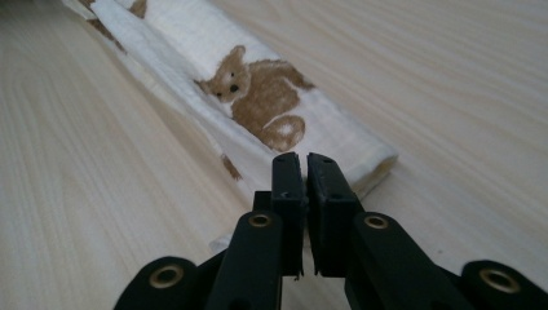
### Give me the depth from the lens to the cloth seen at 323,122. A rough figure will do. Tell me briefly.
The camera is 121 mm from the cloth seen at 323,122.

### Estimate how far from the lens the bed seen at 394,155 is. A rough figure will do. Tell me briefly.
No bed in view, so I can't say.

